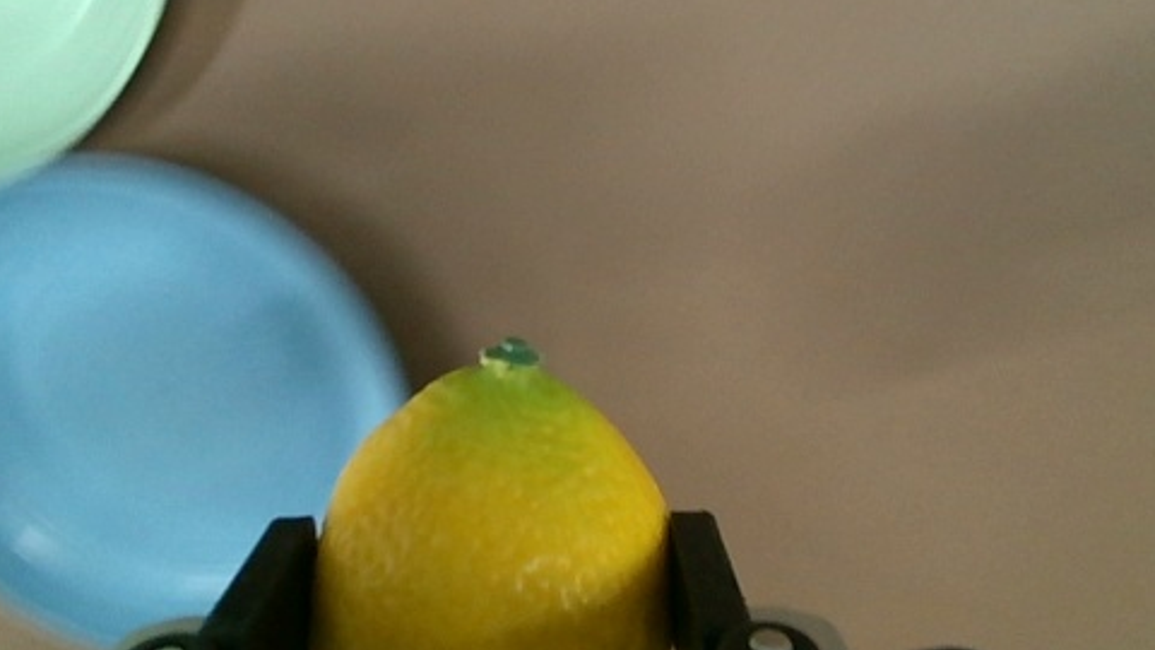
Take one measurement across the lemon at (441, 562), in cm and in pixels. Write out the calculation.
Real size ≈ 5.2 cm
Edges: (318, 562), (662, 562)
Size in the image = 662 − 318 = 344 px
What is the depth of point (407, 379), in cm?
32.9
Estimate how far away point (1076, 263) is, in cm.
29.2
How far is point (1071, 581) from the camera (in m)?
0.327
